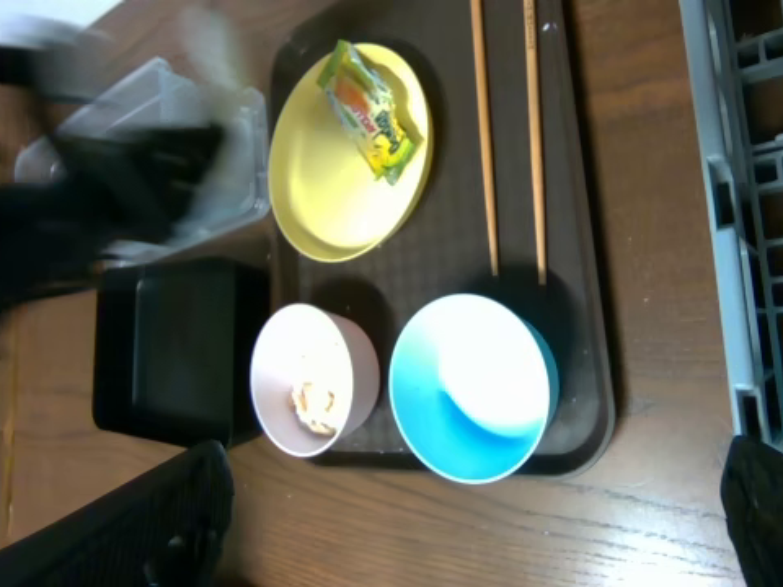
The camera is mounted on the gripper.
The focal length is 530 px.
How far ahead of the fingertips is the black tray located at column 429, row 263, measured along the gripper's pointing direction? ~31.4 centimetres
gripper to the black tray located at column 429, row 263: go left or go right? Left
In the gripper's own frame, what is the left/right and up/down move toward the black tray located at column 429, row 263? Left: 3.1 centimetres, down: 8.1 centimetres
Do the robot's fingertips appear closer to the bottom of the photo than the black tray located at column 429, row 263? Yes
